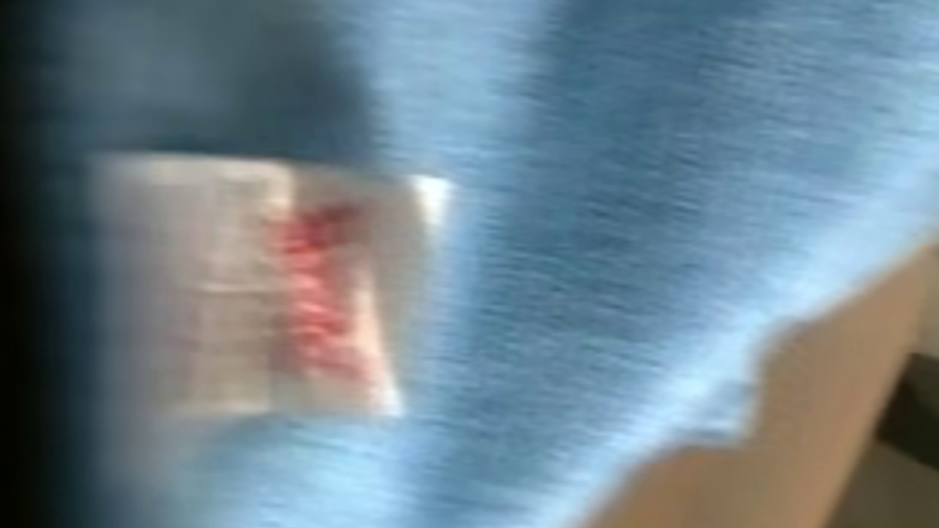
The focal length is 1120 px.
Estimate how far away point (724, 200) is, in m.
0.128
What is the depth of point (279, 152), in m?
0.092
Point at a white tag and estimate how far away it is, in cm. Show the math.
Position in the image: (269, 252)
Edges: (260, 411), (277, 161)
Size in pixels = sqrt((277 - 260)**2 + (411 - 161)**2) = 251 px
Actual size ~ 2.2 cm
Distance from the camera = focal length * actual size / size in pixels = 1120 * 2.2 / 251 = 9.8 cm
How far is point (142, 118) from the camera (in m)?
0.079
